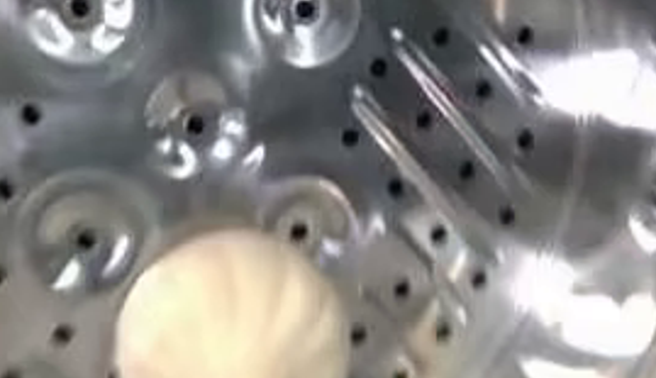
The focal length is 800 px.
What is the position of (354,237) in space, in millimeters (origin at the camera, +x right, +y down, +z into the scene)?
(9, 18, 302)

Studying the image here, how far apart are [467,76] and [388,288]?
8.4cm

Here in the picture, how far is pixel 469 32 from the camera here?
0.999 ft

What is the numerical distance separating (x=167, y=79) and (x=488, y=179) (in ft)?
0.42

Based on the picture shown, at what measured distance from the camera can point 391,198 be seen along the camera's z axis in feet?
1.00

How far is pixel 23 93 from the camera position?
257mm

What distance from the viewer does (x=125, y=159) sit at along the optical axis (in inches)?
10.72

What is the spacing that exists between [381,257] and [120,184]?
10.1 cm

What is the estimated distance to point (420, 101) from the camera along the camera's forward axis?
302 millimetres

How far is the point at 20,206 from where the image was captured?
26.1 cm

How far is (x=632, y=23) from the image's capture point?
0.30 m

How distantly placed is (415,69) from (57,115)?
130mm

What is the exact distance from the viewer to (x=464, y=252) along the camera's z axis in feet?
1.03

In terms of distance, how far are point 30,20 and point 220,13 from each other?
6.4 cm

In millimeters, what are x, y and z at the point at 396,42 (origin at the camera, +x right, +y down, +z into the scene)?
(23, -52, 297)

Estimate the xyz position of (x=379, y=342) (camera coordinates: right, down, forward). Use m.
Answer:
(0.018, 0.058, 0.304)

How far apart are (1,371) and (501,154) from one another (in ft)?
0.66

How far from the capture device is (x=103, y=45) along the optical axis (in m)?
0.26
